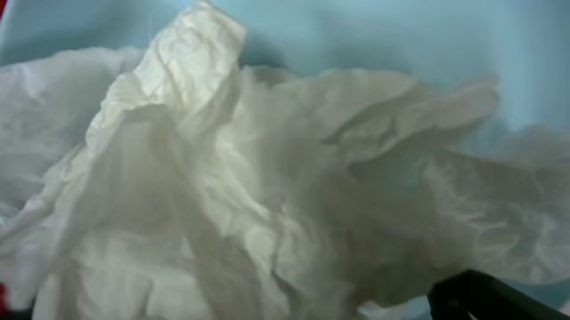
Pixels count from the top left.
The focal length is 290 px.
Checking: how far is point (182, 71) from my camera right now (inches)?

The depth is 4.1 in.

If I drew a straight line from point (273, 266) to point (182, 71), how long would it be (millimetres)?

Straight line: 77 mm.

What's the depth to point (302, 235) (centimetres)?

It's 10.1 cm away.

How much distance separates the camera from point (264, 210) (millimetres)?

Maybe 103 mm.

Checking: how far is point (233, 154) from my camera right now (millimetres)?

Looks like 106 mm.

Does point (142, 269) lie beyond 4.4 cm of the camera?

yes

